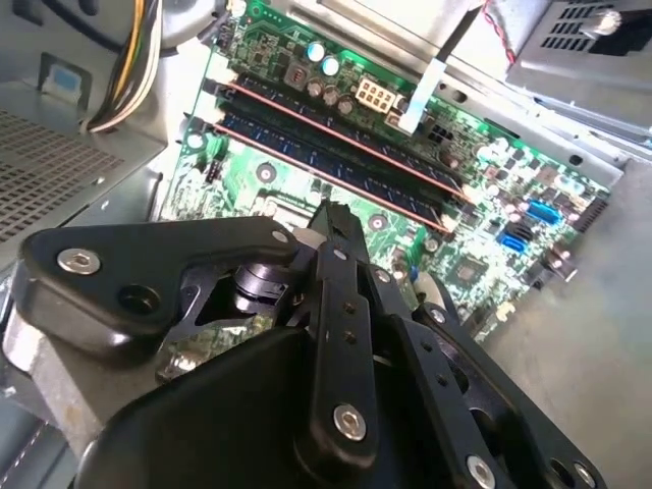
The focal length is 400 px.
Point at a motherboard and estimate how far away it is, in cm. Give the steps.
Position in the image: (460, 204)
Endpoints: (196, 105), (571, 245)
Span in pixels = sqrt((571 - 196)^2 + (245 - 105)^2) = 400 px
Physical span ≈ 24.3 cm
Distance from the camera = focal length * physical span / span in pixels = 400 * 24.3 / 400 = 24.3 cm
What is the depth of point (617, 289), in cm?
21.9
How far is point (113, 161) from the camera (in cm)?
19.7
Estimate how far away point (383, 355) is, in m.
0.097
